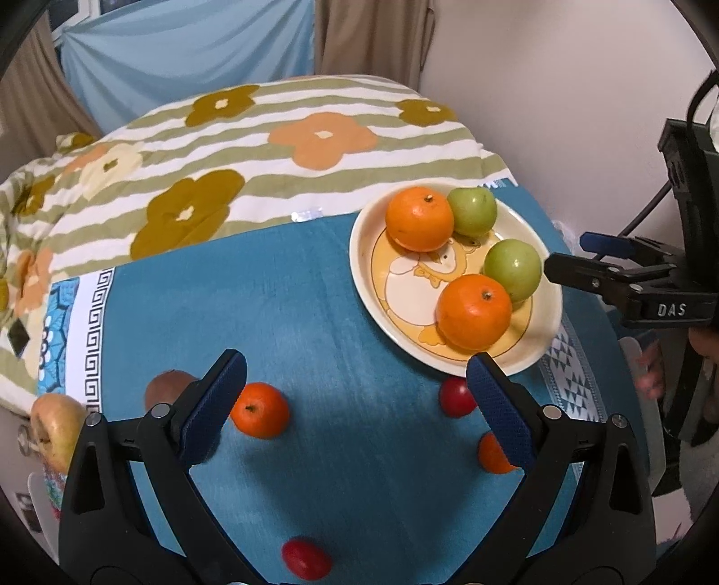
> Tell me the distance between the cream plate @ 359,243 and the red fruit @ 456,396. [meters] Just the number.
0.136
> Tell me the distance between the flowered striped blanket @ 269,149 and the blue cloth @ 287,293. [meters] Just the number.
0.548
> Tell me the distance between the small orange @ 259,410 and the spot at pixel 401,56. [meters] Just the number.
1.493
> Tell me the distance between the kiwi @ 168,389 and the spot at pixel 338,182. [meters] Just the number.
0.537
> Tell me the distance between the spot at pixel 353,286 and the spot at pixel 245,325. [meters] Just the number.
0.095
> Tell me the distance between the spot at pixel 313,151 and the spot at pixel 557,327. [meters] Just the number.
0.634
